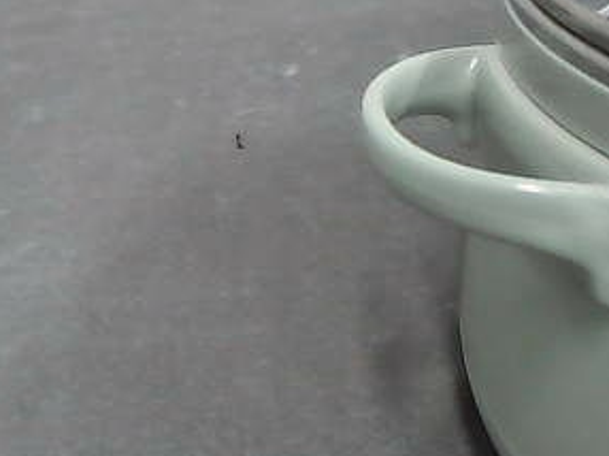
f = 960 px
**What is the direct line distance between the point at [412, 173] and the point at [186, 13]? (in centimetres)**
49.7 centimetres or so.

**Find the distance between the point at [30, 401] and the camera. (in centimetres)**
Somewhere near 31.9 centimetres.

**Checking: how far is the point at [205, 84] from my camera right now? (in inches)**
Depth: 21.4 inches.

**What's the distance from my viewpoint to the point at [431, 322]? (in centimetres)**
34.5 centimetres, roughly.

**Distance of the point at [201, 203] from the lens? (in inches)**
It's 16.9 inches away.

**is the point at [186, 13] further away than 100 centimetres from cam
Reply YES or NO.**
NO

